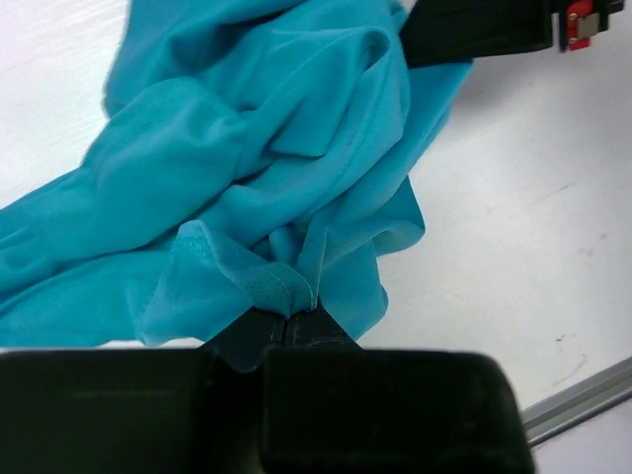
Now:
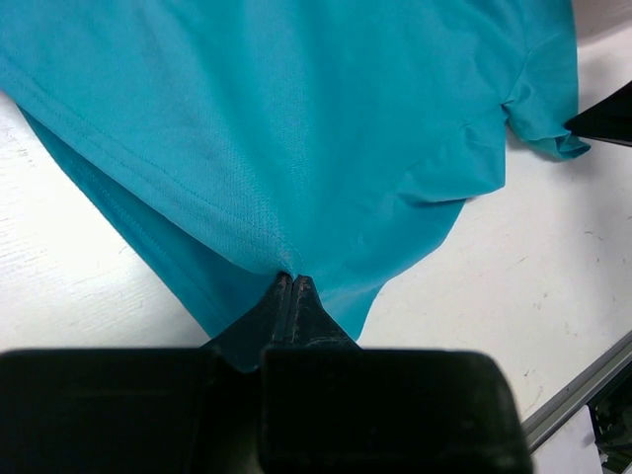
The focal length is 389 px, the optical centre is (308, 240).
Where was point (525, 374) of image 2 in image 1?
[559, 339]
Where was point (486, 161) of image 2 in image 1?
hidden
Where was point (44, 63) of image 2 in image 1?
out of view
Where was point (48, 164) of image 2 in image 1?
out of view
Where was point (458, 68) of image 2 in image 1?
out of view
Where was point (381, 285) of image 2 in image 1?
hidden
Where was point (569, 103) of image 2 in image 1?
out of view
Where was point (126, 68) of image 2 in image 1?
out of view
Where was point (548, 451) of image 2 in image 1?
[587, 436]
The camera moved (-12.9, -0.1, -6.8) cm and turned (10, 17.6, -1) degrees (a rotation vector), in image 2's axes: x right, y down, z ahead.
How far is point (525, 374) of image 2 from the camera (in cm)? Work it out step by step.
Match in image 1: (559, 339)
Lens distortion: small
Without the rotation = (559, 339) rotated by (-10, -17.6, 1) degrees = (421, 400)
Parallax in x = 421 - 525 = -104 px
Pixels from centre = 421 - 308 = 113 px
Depth = (focal length · move right - pixels from centre · move ahead) / parallax = (389 · (-12.9) - 113 · (-6.8)) / (-104) = (-5018.1 - (-768.4)) / (-104) = -4249.7 / (-104) = 40.9 cm
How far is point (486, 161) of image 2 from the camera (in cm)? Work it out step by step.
Match in image 1: hidden, so can't triangulate
Depth by eye ≈ 35.4 cm
